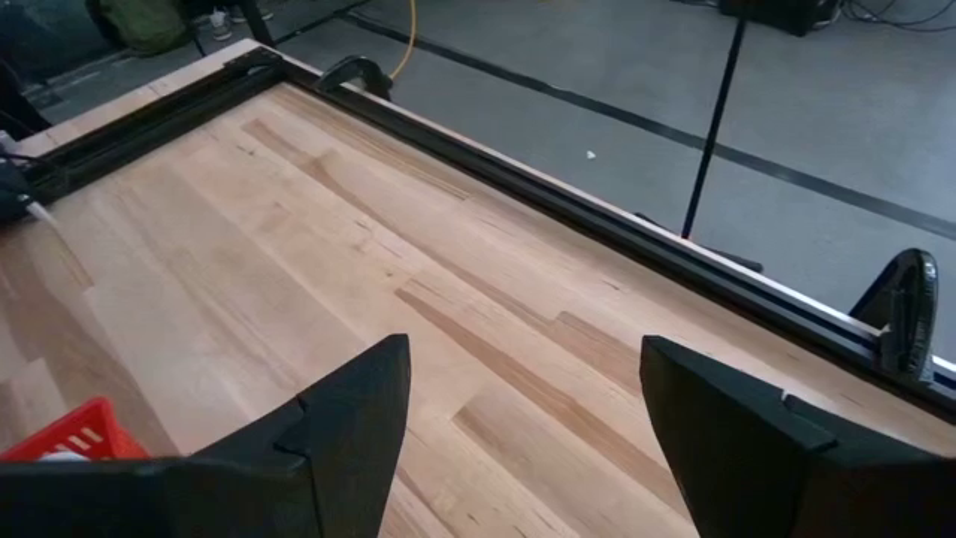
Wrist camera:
Looking at the gripper, is the basket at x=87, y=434 off to its left or its right?
Left
After going 8 in forward, am I still short of the basket?
No
